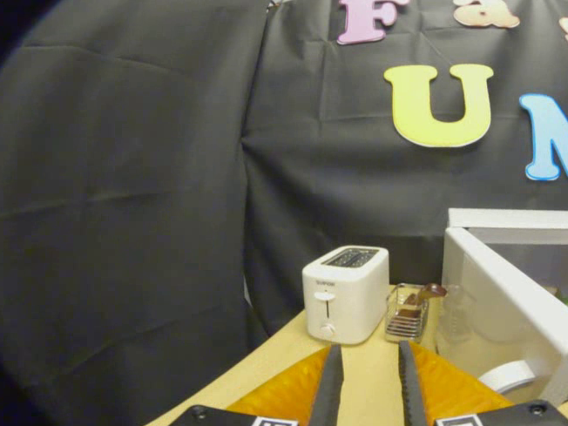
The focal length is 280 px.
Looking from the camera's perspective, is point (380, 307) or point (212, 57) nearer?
point (380, 307)

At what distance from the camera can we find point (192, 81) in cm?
77.9

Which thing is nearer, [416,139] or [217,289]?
[416,139]

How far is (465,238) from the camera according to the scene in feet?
1.054

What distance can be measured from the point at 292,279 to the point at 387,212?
0.415 m

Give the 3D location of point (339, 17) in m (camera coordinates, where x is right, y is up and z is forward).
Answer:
(0.143, 0.903, 0.860)

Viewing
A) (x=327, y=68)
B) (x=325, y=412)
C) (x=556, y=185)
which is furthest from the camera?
(x=327, y=68)

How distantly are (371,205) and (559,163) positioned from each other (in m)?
0.620

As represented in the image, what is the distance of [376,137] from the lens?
0.768 meters

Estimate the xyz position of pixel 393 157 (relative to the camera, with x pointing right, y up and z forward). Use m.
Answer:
(0.310, 0.188, 0.747)

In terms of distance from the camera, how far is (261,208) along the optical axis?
3.080 feet

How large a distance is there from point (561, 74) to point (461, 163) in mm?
565

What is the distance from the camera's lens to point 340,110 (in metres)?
0.826

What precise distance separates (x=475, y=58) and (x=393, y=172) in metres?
0.545

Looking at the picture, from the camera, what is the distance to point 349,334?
0.485m

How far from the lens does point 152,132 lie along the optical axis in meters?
0.695

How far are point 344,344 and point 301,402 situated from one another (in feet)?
1.558

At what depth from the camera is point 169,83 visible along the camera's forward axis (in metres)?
0.713

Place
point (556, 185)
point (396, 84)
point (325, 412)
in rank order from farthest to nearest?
point (396, 84) → point (556, 185) → point (325, 412)

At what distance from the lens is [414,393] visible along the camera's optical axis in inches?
3.01

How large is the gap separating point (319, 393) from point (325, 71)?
3.335 ft

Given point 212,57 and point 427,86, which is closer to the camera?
point 427,86

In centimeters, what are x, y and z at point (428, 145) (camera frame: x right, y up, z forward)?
(40.0, 22.4, 69.4)
